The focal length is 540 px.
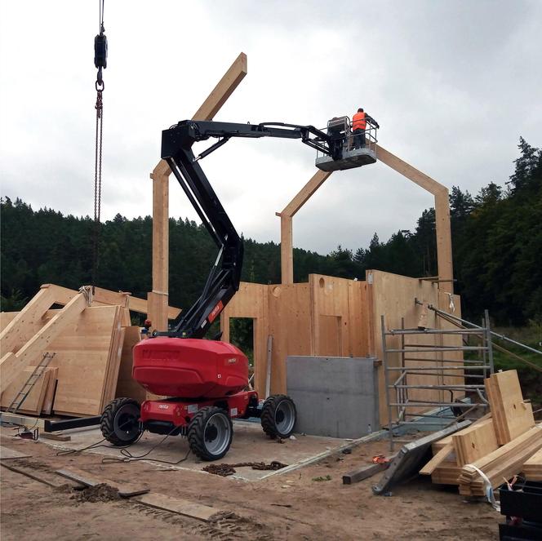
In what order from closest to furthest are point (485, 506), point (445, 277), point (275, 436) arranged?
point (485, 506) < point (275, 436) < point (445, 277)

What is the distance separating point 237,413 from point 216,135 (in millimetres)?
4535

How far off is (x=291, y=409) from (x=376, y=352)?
1754mm

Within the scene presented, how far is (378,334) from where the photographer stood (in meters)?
9.52

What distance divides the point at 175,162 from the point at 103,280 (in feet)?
166

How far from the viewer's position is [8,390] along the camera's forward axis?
1189 cm

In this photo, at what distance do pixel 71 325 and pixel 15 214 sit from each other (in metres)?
59.7

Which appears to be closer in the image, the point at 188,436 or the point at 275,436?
the point at 188,436

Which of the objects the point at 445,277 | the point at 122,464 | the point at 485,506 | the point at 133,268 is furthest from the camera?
the point at 133,268

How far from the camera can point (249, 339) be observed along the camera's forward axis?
26438 millimetres

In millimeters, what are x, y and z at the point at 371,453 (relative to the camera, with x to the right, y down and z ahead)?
(1451, 2632, 7805)

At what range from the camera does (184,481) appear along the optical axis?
248 inches

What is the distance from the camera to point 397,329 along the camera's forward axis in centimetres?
1009

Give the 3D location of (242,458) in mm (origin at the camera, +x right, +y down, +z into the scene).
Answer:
(-403, 2620, 7531)

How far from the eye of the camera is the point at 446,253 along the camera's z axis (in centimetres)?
1280

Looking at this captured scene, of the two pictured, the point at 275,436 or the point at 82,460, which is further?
the point at 275,436

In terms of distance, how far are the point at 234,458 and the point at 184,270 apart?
4957cm

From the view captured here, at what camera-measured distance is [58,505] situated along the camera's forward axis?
208 inches

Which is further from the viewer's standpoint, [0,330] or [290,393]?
[0,330]

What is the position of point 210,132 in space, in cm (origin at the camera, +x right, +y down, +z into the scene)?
(-99, -225, 885)

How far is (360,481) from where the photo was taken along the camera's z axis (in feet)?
20.6

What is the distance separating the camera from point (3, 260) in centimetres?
5650

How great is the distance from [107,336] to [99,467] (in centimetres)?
448
